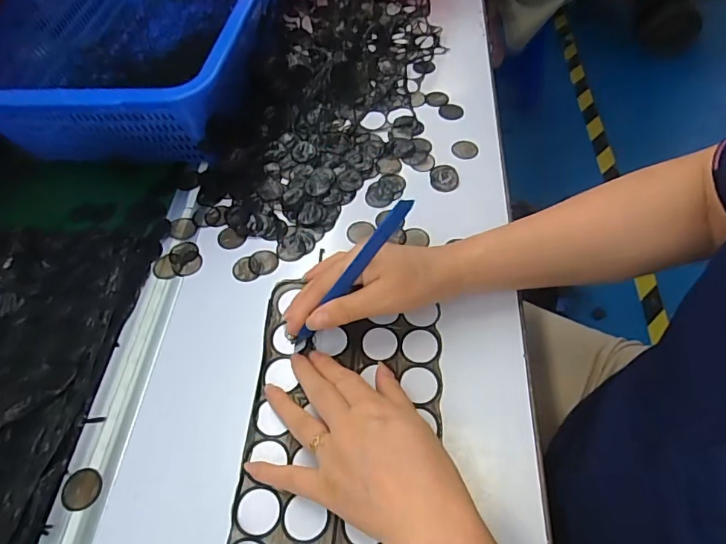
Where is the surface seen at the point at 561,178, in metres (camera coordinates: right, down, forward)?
(0.607, -0.285, 1.521)

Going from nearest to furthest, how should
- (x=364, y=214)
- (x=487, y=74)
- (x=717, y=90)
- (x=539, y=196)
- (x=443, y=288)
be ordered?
(x=443, y=288)
(x=364, y=214)
(x=487, y=74)
(x=539, y=196)
(x=717, y=90)

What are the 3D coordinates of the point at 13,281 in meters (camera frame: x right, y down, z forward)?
(-0.313, 0.009, 0.437)

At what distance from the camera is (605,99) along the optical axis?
1.68 meters

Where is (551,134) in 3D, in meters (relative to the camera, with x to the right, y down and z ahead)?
(0.591, -0.433, 1.563)

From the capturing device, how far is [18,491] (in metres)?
0.34

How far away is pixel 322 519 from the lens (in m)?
0.33

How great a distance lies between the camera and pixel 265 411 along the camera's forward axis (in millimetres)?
375

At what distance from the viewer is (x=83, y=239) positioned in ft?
1.57

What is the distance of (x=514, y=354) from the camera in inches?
15.58

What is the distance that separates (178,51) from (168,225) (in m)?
0.28

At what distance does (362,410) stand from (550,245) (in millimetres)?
189

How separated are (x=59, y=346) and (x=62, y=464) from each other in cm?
10.5

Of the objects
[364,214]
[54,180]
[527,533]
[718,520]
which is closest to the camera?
[718,520]

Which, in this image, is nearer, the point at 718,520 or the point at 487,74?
the point at 718,520

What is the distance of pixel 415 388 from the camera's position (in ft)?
1.26

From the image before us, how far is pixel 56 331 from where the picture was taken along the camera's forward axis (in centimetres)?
42.1

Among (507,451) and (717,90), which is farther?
(717,90)

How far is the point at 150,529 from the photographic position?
32.9cm

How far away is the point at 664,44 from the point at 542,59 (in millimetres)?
393

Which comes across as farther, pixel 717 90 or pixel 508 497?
pixel 717 90

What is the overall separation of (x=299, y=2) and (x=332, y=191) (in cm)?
37.2

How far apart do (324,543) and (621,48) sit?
193.1 cm
